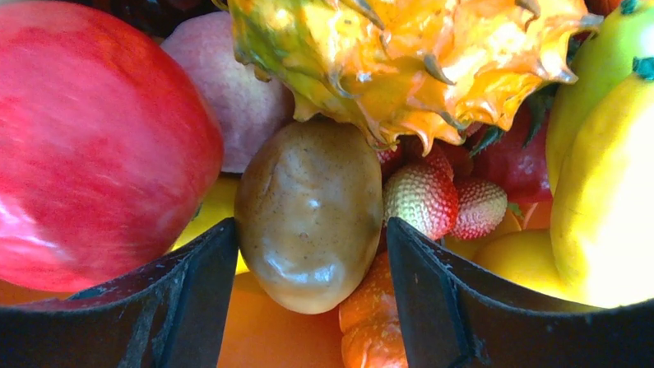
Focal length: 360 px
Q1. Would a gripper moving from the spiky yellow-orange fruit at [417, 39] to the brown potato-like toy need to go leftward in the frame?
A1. yes

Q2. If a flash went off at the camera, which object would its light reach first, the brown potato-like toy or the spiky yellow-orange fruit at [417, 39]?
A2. the spiky yellow-orange fruit

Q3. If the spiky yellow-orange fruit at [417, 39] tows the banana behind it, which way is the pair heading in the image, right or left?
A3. left

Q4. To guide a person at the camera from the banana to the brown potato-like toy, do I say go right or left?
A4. left

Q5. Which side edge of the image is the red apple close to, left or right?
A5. left

